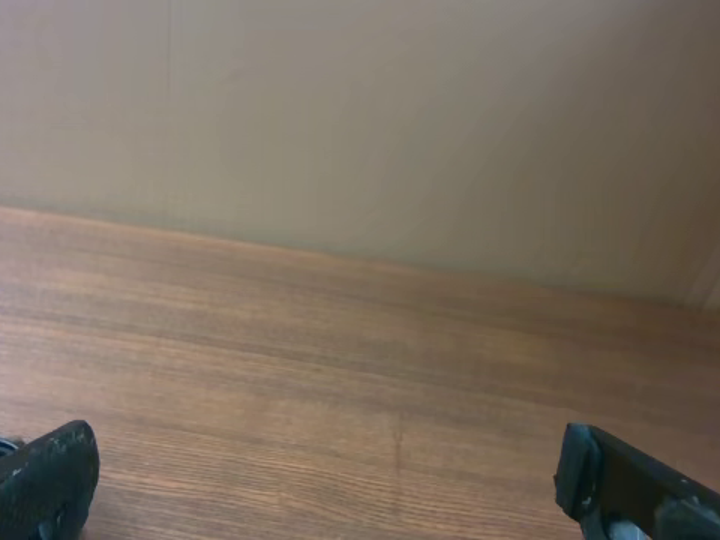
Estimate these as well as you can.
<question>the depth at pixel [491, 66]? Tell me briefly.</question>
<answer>Along the camera's viewing axis, pixel [491, 66] is 0.553 metres out.</answer>
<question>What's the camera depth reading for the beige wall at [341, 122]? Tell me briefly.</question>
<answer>The range from the camera to the beige wall at [341, 122] is 0.575 metres.</answer>
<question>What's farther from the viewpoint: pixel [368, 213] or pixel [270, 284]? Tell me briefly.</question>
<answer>When pixel [368, 213] and pixel [270, 284] are compared by camera distance, the farther is pixel [368, 213].</answer>
